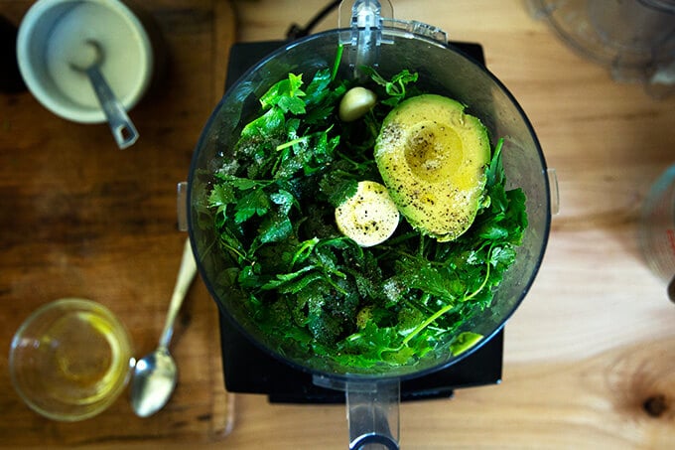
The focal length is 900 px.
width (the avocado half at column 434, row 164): 6.7 centimetres
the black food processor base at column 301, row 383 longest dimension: 25.9 centimetres
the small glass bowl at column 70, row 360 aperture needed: 8.9 centimetres
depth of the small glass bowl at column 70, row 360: 67.5 centimetres
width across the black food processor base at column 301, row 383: 18.5 centimetres
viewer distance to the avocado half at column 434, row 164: 54.3 centimetres
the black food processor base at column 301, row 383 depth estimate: 59.9 centimetres
